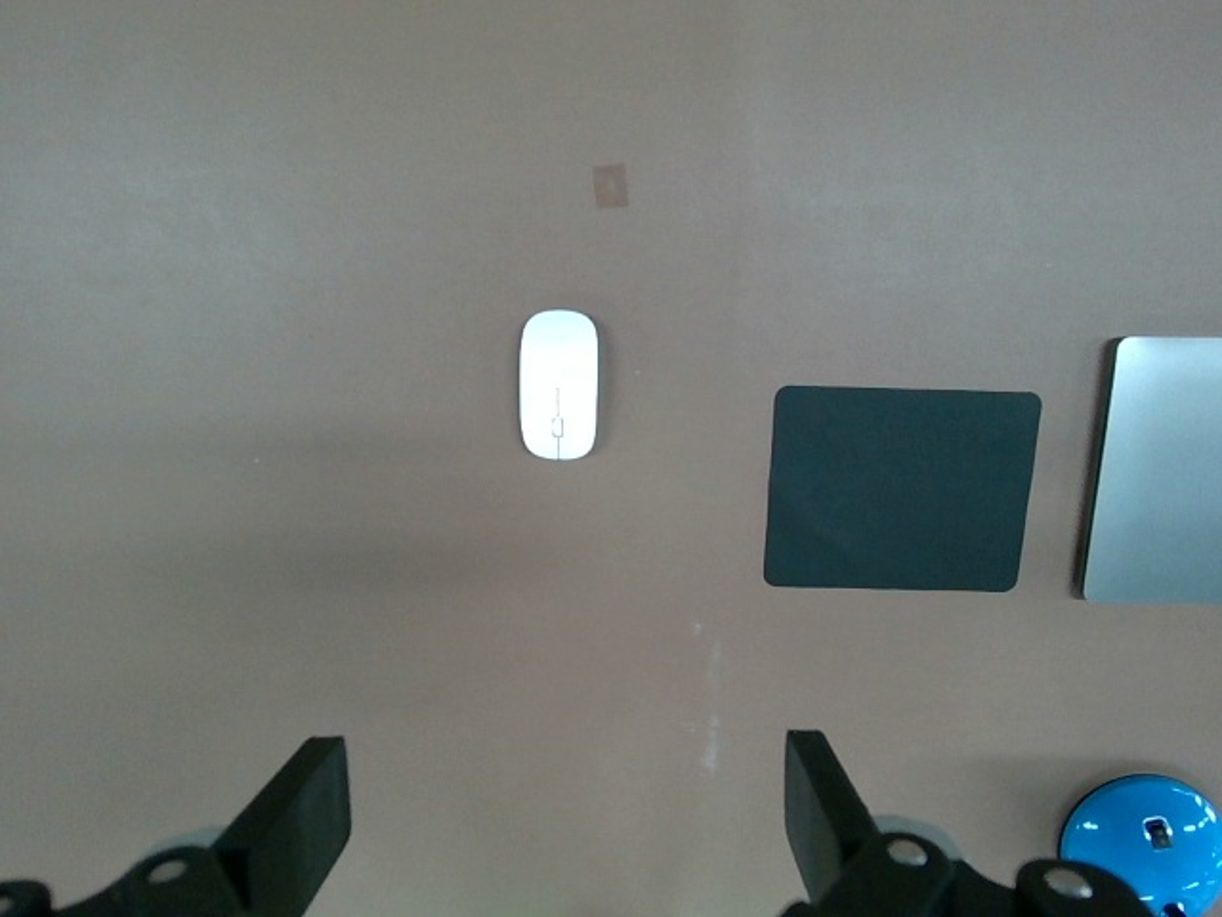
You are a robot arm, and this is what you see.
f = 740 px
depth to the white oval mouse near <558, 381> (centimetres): 55
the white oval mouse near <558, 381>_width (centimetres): 6
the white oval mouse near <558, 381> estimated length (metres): 0.11
